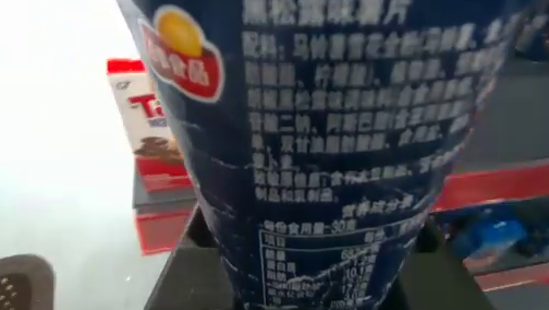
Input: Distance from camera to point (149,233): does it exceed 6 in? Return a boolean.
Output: true
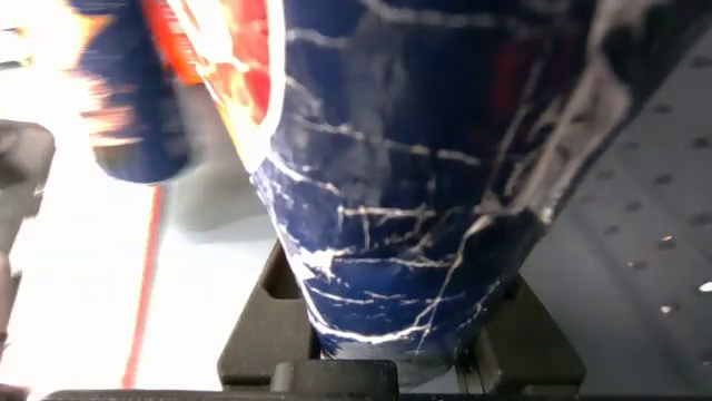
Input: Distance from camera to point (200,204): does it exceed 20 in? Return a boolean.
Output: false
